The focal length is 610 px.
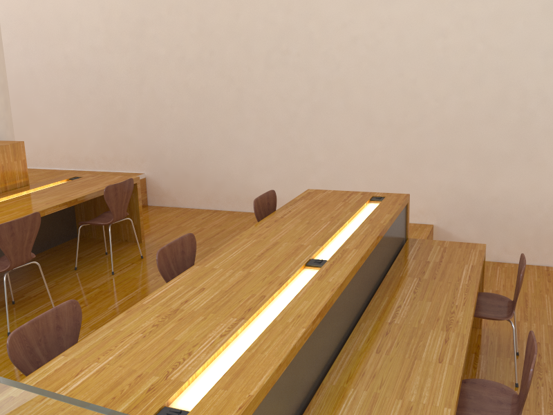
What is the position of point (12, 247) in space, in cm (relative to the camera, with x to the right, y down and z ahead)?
(-162, 25, 368)

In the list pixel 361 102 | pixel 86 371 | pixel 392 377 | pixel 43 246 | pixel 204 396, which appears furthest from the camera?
pixel 361 102

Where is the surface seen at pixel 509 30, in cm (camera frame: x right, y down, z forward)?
(195, -149, 522)

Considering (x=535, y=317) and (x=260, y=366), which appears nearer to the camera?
(x=260, y=366)

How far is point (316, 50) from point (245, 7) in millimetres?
848

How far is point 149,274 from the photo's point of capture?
4687mm

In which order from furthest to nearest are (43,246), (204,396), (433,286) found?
(43,246) > (433,286) > (204,396)

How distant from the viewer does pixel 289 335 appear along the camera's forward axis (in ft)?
7.38

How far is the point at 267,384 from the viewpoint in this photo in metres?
1.95

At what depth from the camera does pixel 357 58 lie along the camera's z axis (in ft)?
18.8

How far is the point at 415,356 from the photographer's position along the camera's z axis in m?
2.73

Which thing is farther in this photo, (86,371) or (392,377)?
(392,377)

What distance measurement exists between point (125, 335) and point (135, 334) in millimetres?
36

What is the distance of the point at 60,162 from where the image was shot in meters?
7.27

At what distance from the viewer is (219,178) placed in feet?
21.5

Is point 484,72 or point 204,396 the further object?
point 484,72

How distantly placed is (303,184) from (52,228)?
8.04 feet

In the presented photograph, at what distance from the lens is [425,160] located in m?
5.72

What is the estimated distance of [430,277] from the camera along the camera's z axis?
367 cm

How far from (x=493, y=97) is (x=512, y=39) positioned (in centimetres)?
49

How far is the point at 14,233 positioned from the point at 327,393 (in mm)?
2249

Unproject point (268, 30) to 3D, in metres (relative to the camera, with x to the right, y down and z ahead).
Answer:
(-0.08, -1.72, 5.96)

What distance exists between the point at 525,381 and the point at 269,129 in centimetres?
401
